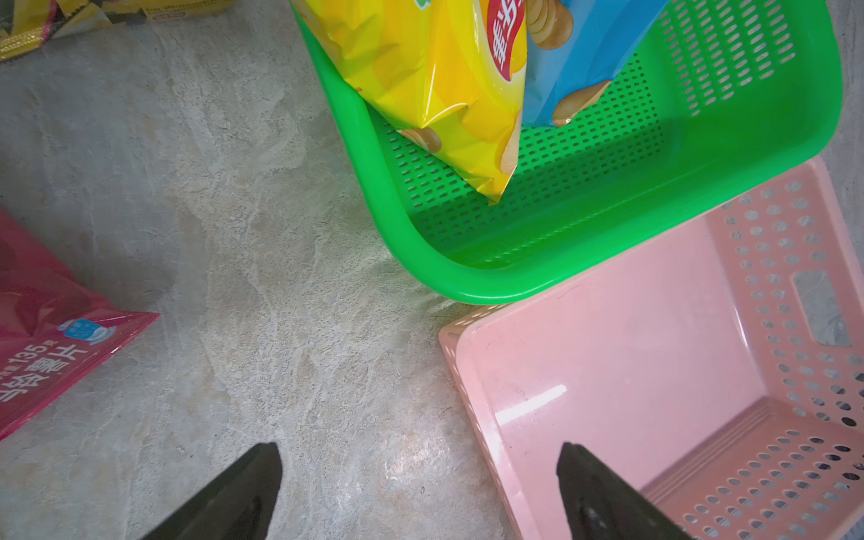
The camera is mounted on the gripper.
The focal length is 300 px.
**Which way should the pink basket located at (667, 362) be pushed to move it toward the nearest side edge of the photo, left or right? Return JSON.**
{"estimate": "right"}

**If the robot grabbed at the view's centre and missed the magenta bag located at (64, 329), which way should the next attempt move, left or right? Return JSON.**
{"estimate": "left"}

